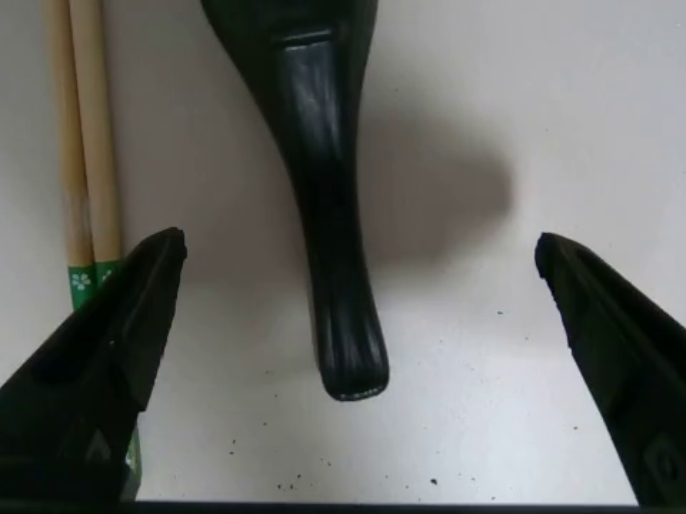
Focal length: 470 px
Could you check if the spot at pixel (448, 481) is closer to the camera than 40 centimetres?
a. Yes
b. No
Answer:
a.
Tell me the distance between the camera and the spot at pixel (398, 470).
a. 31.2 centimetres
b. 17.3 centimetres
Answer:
b.
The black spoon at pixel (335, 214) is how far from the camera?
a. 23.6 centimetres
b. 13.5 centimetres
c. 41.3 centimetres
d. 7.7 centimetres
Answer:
b.
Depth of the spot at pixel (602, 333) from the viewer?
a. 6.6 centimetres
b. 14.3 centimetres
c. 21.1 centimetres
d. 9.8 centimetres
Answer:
d.
